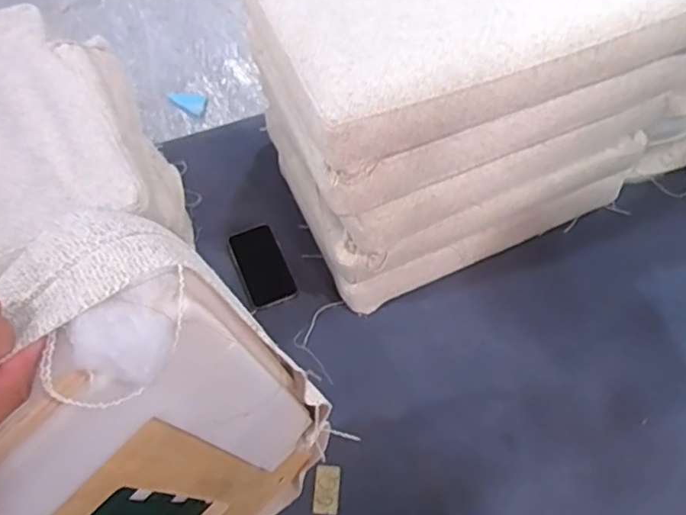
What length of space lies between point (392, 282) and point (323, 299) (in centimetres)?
12.0

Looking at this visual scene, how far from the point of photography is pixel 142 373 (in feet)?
0.84

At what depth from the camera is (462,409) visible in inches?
32.63

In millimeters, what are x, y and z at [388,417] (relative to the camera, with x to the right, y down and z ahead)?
(62, 223, 828)

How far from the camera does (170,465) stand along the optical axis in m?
0.42

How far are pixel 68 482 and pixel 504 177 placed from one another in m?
0.67

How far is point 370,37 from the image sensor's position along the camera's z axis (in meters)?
0.66

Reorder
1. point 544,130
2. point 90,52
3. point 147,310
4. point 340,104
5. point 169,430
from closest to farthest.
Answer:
point 147,310 < point 169,430 < point 340,104 < point 544,130 < point 90,52

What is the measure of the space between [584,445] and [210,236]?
26.37 inches

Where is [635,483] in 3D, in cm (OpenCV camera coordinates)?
(36.5, 28.4, 76.1)

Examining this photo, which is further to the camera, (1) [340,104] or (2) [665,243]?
(2) [665,243]

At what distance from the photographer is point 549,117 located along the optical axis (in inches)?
29.01

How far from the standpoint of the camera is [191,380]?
330mm

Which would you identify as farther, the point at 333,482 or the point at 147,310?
the point at 333,482

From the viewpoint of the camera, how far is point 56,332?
265 mm

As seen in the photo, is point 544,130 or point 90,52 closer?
point 544,130

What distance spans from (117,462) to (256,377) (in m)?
0.10

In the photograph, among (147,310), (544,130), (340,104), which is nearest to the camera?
(147,310)

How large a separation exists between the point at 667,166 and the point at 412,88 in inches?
27.83

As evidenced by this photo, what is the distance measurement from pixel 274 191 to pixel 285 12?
1.429 ft

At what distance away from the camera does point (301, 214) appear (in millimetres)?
1065

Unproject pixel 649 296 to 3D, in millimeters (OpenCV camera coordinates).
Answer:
(463, 60, 930)

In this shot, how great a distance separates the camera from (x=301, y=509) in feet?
2.49
